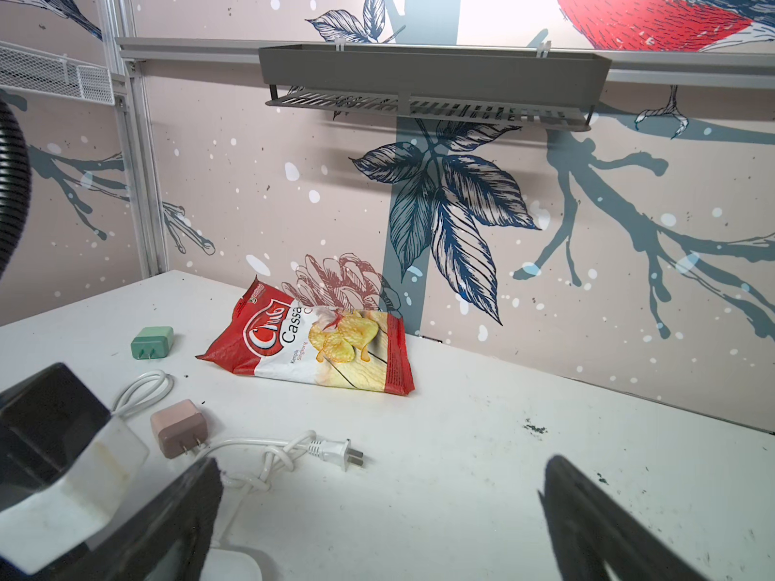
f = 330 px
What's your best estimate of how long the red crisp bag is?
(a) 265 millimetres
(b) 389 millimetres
a
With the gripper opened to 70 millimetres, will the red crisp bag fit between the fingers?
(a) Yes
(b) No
b
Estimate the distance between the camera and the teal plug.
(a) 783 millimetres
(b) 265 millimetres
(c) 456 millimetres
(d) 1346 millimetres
c
